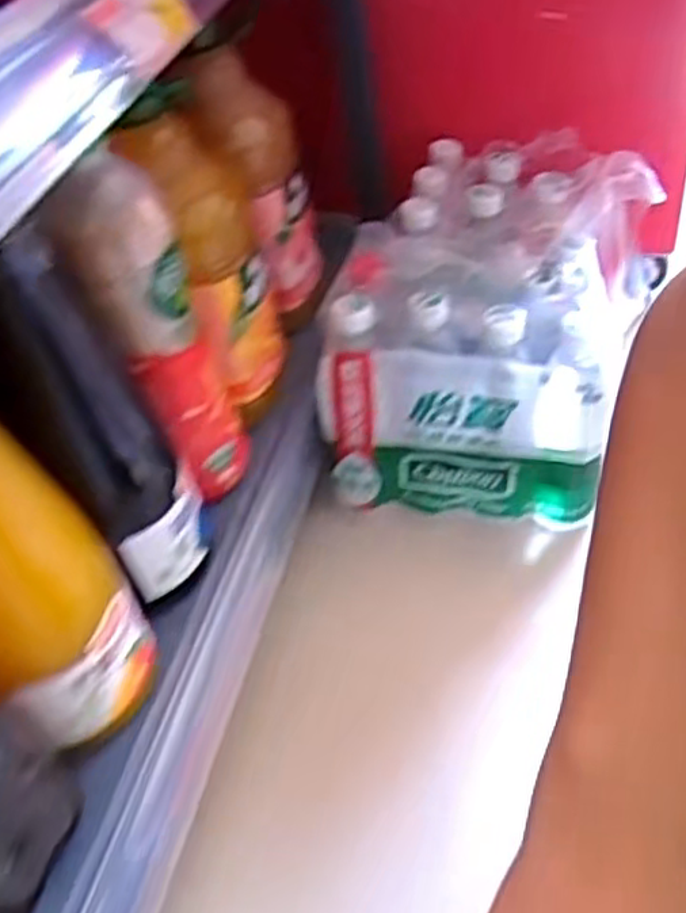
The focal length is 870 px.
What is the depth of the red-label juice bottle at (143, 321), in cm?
61.0
